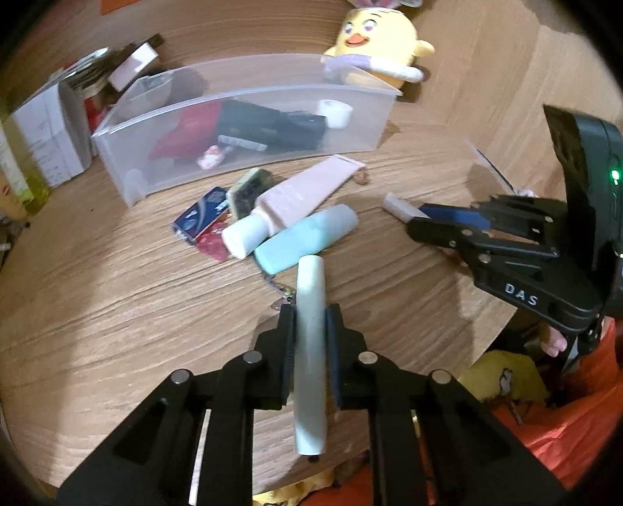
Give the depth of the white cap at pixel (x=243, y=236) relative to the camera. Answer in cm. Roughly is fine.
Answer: 14
